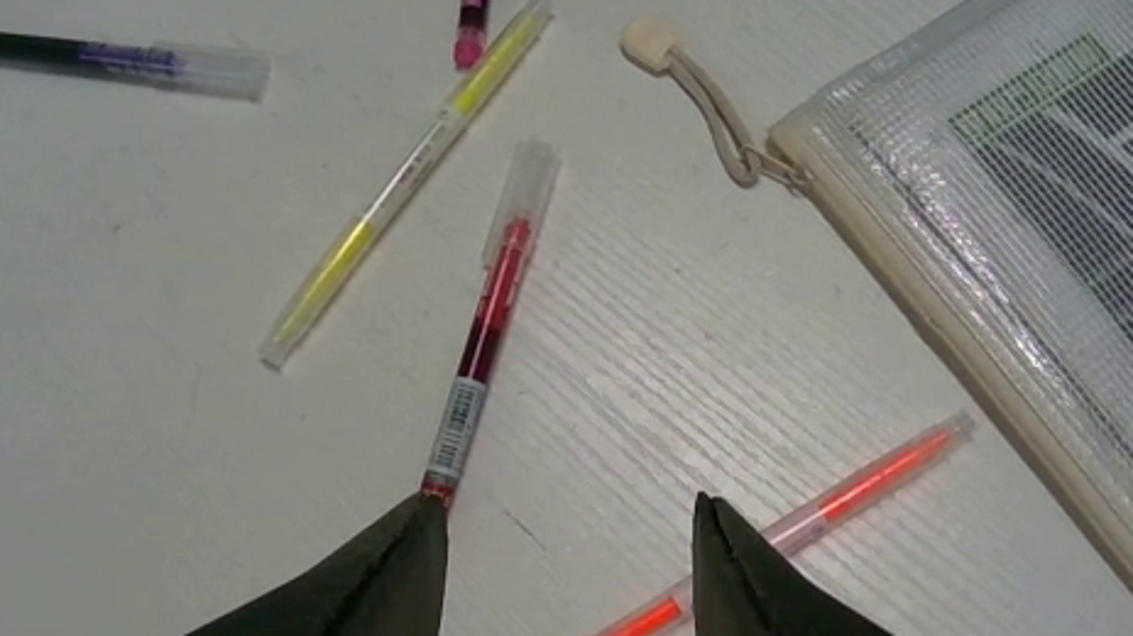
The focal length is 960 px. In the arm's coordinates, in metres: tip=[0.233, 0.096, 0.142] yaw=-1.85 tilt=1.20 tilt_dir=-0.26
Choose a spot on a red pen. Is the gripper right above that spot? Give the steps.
Red pen: pixel (534, 172)
Where the gripper would land: (606, 611)
Error right in the image ~ -0.024 m
Error up in the image ~ 0.139 m
Image right, in the arm's axes = (cos(yaw), sin(yaw)) = (cos(-1.85), sin(-1.85)) = (-0.276, -0.961)
Image up, in the arm's axes = (-sin(yaw), cos(yaw)) = (0.961, -0.276)
Move = error right * image right + error up * image up = -0.024 * (-0.276, -0.961) + 0.139 * (0.961, -0.276) = (0.140, -0.015) m
Goal = tip + move = (0.233, 0.096) + (0.140, -0.015) = (0.373, 0.081) m
Distance to move = sqrt(0.140**2 + (-0.015)**2) = 0.141 m
Lined up (within 0.02 m)? 0.141 >= 0.02, so no
